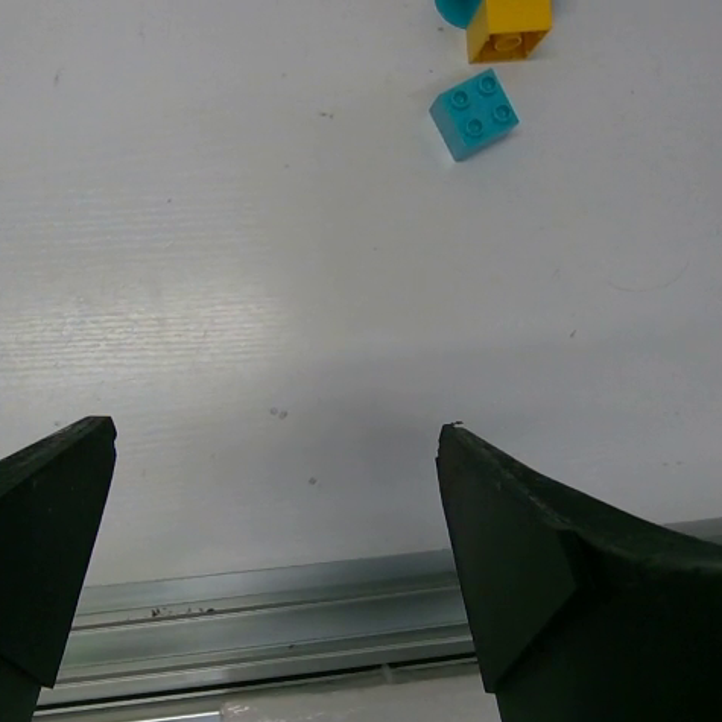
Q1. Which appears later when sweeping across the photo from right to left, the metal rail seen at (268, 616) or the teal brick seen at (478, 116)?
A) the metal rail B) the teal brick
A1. A)

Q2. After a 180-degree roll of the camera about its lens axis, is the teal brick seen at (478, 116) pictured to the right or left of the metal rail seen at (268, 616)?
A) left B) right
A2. A)

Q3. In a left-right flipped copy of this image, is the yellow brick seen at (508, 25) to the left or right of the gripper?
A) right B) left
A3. B)

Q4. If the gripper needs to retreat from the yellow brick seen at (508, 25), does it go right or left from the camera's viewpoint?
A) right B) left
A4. B)

